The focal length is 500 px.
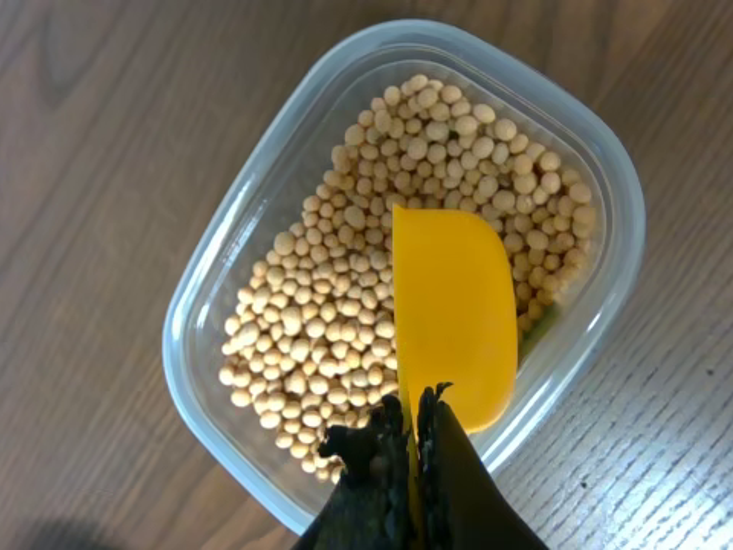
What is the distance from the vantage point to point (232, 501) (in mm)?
263

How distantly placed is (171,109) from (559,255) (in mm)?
214

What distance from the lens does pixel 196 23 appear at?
10.19 inches

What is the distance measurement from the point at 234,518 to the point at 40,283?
180mm

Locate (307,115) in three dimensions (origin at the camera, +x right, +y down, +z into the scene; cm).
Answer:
(-1.9, -5.2, 16.2)

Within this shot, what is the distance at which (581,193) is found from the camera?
144mm

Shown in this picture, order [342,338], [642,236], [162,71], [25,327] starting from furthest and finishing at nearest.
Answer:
1. [25,327]
2. [162,71]
3. [342,338]
4. [642,236]

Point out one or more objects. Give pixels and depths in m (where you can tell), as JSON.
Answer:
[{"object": "yellow scoop", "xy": [452, 307], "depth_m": 0.123}, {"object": "beans", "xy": [316, 307], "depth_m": 0.188}, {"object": "clear tub", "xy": [209, 291]}]

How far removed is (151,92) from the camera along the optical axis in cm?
27.1

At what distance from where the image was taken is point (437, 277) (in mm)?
126

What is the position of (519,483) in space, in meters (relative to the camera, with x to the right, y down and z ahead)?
(0.066, 0.090, 0.209)

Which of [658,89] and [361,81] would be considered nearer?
[361,81]

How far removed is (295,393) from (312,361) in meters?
0.013

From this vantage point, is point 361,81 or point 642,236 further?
point 361,81

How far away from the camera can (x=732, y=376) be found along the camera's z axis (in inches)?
6.98

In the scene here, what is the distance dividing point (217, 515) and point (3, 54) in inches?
11.69

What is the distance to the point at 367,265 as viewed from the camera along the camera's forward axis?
7.25 inches

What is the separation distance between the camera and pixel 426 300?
0.123 m
